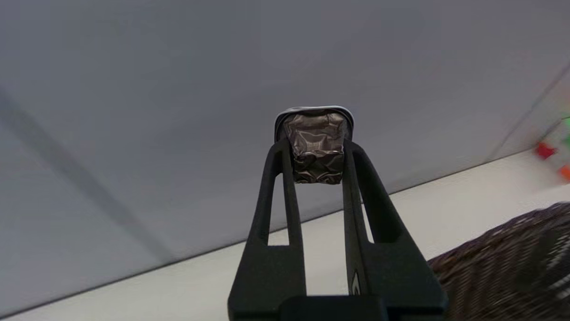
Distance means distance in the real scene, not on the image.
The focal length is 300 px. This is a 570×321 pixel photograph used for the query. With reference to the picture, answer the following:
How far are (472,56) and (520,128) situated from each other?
180 mm

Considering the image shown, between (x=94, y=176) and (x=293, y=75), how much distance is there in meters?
0.15

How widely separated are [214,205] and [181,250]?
8.4 cm

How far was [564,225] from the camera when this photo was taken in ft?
0.82

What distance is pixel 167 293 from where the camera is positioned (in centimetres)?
32.0

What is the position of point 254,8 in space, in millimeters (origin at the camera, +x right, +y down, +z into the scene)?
(-15, -77, 154)

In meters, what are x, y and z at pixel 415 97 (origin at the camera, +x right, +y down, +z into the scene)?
(0.109, -0.052, 0.248)

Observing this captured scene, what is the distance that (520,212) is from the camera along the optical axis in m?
0.35

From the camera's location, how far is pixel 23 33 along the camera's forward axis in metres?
0.13

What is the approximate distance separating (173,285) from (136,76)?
0.802ft

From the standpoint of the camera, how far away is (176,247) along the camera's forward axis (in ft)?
1.04

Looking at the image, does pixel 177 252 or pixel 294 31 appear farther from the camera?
pixel 177 252

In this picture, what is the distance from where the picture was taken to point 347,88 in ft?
0.71

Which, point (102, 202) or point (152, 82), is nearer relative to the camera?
point (152, 82)

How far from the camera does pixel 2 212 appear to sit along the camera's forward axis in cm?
20.8

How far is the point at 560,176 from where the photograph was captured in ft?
1.25
